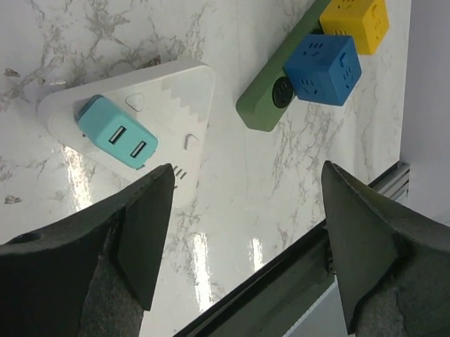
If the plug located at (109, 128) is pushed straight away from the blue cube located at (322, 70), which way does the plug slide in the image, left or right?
left
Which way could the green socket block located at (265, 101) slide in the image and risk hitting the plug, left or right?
left
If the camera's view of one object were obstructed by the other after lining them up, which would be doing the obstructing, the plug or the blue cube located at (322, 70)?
the plug
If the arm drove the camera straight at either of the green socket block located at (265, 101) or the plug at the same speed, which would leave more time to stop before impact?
the green socket block
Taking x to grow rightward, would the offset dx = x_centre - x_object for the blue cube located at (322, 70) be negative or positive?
negative
